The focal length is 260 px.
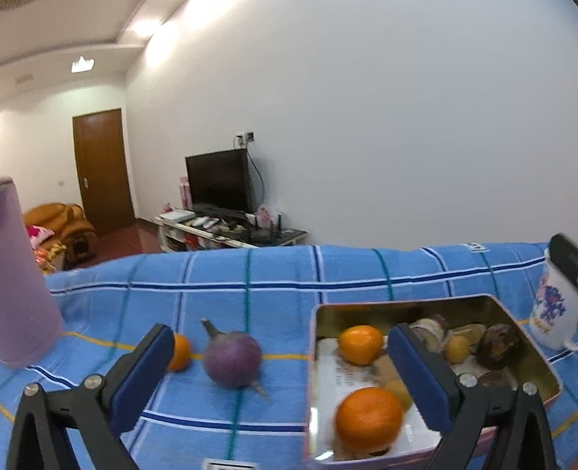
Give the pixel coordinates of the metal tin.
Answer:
[540, 369]

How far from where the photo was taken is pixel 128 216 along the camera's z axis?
3716 mm

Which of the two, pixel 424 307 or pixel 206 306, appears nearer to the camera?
pixel 424 307

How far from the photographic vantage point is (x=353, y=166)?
1.282 metres

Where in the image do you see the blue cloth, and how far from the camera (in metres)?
[162, 302], 0.264 metres

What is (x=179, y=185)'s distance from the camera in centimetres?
235.2

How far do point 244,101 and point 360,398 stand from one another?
186.8 centimetres

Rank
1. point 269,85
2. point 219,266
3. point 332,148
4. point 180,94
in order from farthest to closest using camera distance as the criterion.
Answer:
point 180,94, point 269,85, point 332,148, point 219,266

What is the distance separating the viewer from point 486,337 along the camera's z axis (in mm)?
172

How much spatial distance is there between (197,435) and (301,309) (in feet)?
0.532

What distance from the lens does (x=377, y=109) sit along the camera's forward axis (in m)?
1.101

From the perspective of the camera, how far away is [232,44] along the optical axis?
153.6cm

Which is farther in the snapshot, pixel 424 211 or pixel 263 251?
pixel 424 211

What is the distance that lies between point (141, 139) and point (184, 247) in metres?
2.082

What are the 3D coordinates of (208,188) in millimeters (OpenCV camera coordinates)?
(-634, -376, 1939)

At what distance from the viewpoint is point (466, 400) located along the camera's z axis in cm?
5.1

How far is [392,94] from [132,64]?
156.80 inches

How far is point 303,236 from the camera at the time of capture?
1.586 meters

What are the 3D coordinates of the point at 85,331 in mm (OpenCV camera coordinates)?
(-267, 120, 240)
